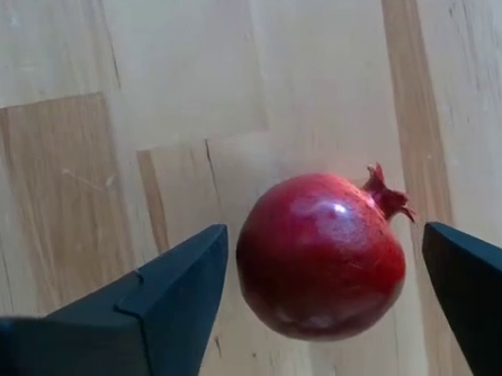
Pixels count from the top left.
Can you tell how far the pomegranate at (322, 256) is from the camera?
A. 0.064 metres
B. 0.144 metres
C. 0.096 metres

C. 0.096 metres

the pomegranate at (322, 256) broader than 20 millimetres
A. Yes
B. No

A. Yes

